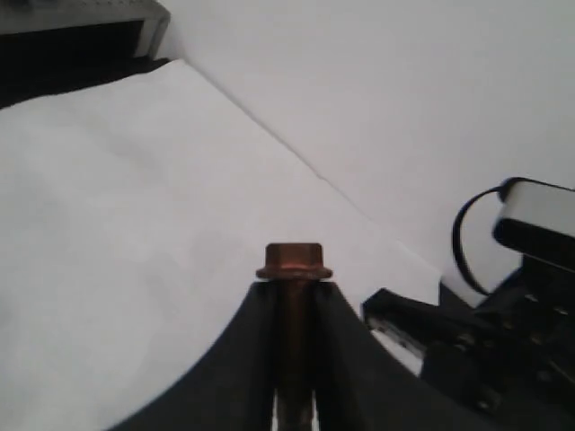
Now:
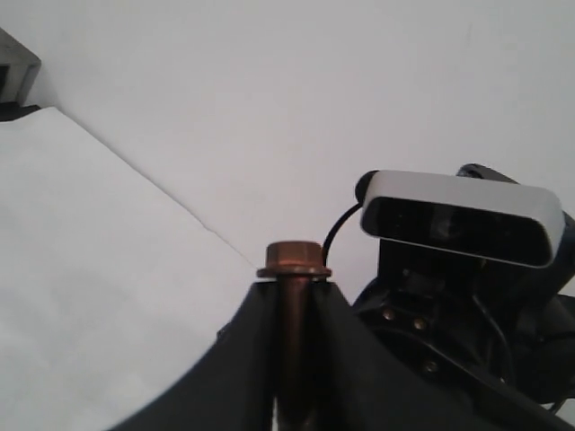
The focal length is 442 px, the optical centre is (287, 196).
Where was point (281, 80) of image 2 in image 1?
[407, 20]
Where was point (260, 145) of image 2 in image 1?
[379, 92]
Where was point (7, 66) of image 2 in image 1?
[142, 21]
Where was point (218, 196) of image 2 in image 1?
[333, 146]
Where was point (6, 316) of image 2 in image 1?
[156, 246]
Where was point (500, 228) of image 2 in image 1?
moved
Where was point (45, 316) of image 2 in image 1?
[187, 248]
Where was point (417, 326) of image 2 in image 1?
moved
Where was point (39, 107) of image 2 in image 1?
[168, 60]
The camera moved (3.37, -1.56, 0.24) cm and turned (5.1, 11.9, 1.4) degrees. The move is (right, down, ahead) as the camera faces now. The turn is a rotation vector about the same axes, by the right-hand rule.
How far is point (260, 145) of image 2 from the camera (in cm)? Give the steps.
In image 1: (379, 92)
Lens distortion: small
Corrected for the turn = (379, 92) rotated by (-5.1, -11.9, -1.4) degrees = (283, 134)
Shift in x = 283 − 260 = 23 px
Pixels from centre = 283 − 287 = -4 px
Depth = (focal length × move right − pixels from centre × move ahead) / shift = (442 × 3.37 − (-4) × 0.24) / 23 = (1489.54 − (-0.96)) / 23 = 1490.5 / 23 = 64.8 cm
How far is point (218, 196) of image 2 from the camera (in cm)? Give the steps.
In image 1: (333, 146)
Lens distortion: small
Corrected for the turn = (333, 146) rotated by (-5.1, -11.9, -1.4) degrees = (240, 186)
Shift in x = 240 − 218 = 22 px
Pixels from centre = 240 − 287 = -47 px
Depth = (focal length × move right − pixels from centre × move ahead) / shift = (442 × 3.37 − (-47) × 0.24) / 22 = (1489.54 − (-11.28)) / 22 = 1500.82 / 22 = 68.2 cm
